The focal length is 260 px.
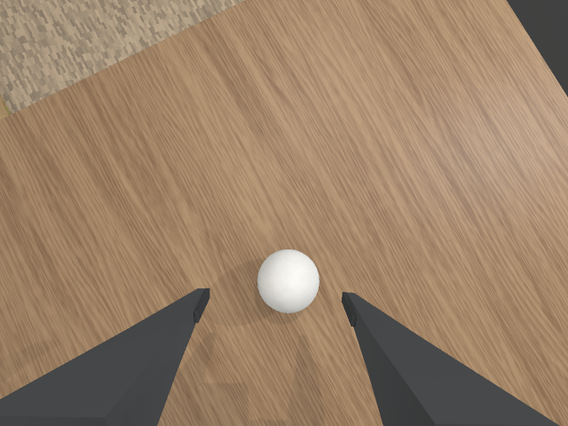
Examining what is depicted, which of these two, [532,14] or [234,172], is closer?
[234,172]

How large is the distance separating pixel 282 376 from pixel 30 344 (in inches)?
8.26

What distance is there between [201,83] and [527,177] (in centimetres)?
30.7

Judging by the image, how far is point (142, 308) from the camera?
22.2 centimetres

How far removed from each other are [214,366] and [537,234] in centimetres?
30.5

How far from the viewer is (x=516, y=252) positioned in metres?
0.234

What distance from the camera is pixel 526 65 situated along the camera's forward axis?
0.812 feet

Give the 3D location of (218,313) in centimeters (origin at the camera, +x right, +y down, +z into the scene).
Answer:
(-5.5, 8.5, 22.3)

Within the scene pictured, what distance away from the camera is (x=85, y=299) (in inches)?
8.70

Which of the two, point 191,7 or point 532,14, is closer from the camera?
point 532,14

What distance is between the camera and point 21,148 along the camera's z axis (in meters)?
0.229

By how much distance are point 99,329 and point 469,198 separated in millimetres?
339

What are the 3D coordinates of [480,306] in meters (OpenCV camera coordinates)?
(0.171, 0.082, 0.230)

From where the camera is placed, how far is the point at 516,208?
0.237 meters

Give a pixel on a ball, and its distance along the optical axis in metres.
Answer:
[287,280], 0.180 metres

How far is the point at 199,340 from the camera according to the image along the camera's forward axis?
8.70 inches

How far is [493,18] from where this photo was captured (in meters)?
0.250

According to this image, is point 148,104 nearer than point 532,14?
Yes
